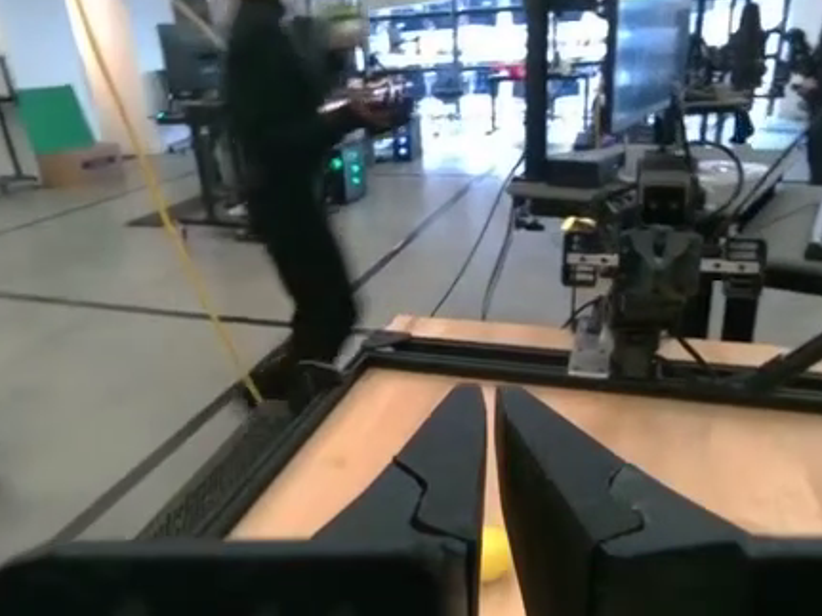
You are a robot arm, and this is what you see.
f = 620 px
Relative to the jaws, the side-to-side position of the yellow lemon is 39 millimetres right.
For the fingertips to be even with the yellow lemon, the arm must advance 307 millimetres.
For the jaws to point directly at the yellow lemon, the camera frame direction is down.
